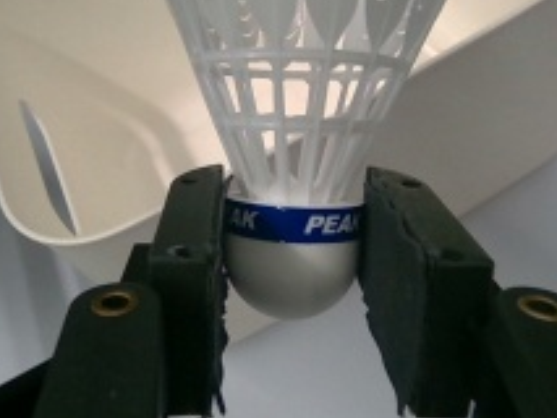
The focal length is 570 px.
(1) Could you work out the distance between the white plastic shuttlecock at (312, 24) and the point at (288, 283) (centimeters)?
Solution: Approximately 3.9 cm.
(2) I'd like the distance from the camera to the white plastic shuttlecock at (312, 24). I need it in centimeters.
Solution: Its depth is about 6.9 cm.
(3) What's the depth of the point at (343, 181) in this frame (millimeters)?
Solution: I'd estimate 83 mm.
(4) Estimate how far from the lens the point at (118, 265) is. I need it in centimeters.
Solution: Around 18.2 cm.
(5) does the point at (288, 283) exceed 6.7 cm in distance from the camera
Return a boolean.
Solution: True
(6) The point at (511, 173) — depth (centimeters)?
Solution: Maybe 28.5 cm.
